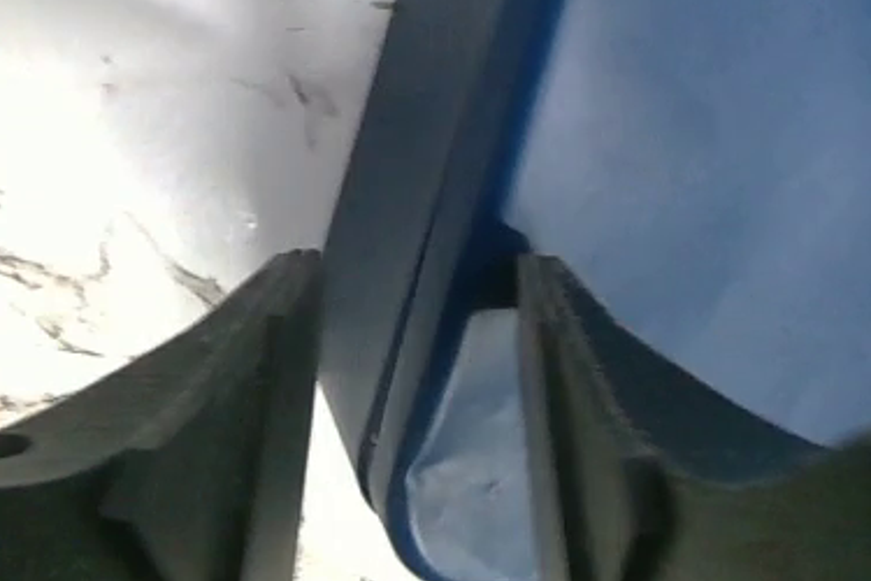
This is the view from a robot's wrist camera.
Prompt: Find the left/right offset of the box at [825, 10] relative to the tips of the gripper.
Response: Right 0.072 meters

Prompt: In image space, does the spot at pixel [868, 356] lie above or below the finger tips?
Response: Below

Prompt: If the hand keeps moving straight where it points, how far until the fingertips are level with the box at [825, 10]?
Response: 0.042 meters

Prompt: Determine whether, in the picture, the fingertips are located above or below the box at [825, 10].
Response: Below

